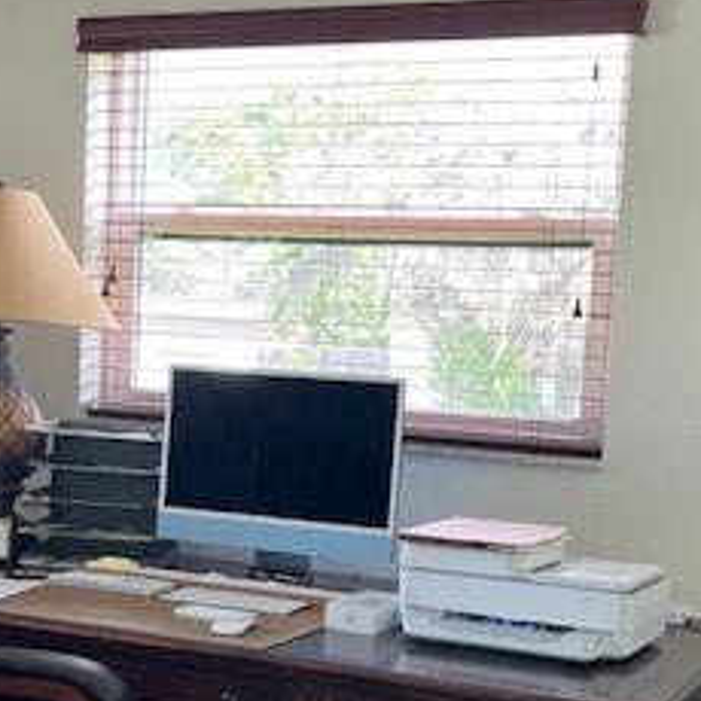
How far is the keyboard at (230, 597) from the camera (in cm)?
274.6
